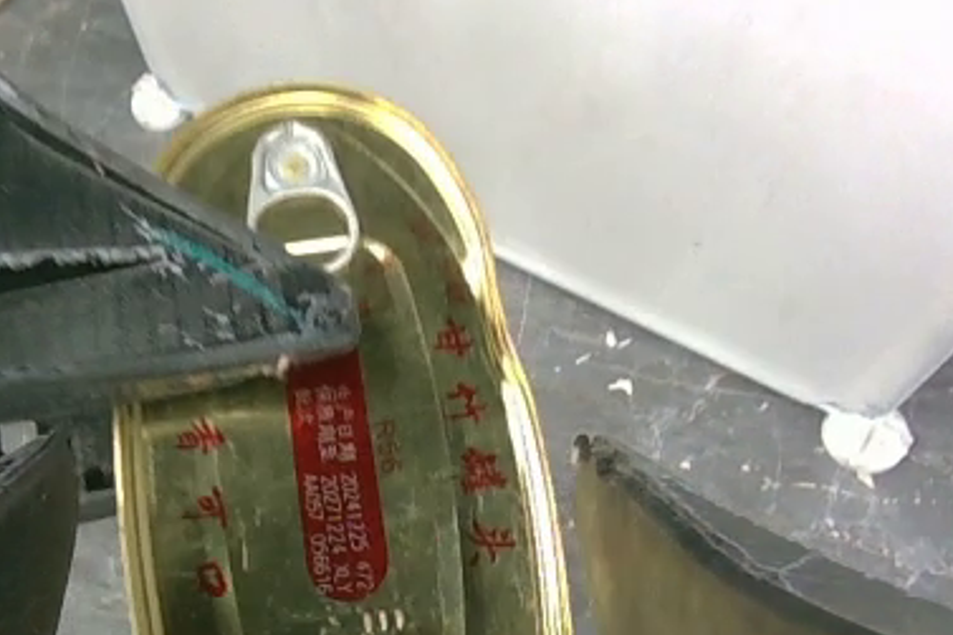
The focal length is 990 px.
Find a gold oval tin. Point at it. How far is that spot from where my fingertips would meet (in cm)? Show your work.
Where the fingertips would meet: pixel (321, 469), depth: about 14.9 cm
Gold oval tin: pixel (347, 593), depth: about 16.3 cm
Ahead = object depth - fingertip depth = 16.3 - 14.9 = 1.4 cm
Right of the fingertips: about 0.4 cm
Down from the fingertips: about 2.2 cm
Distance = sqrt(ahead^2 + right^2 + down^2) = sqrt(1.4^2 + 0.4^2 + 2.2^2) = 2.6 cm
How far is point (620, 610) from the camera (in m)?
0.126
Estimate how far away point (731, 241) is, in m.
0.382
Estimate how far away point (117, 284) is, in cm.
16.8
